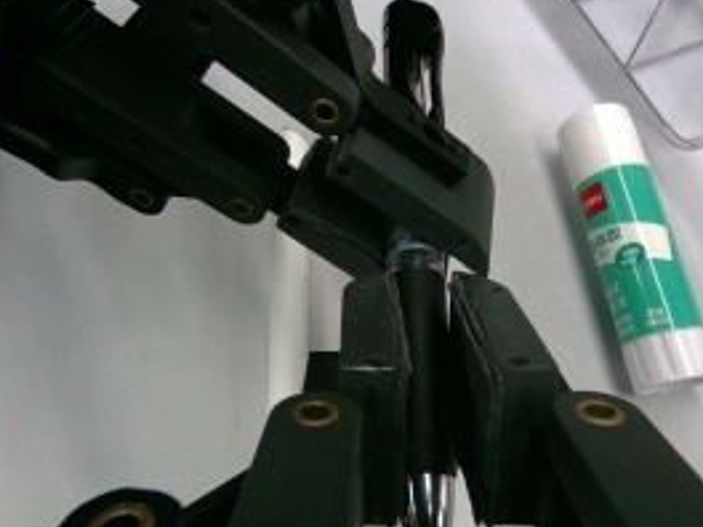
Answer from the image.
The estimated length of the glue stick at (669, 355) is 0.10 m.
From the look of it, the black click pen at (414, 35) is 0.13 m from the camera.
The glue stick at (669, 355) has a depth from the camera of 0.17 m.
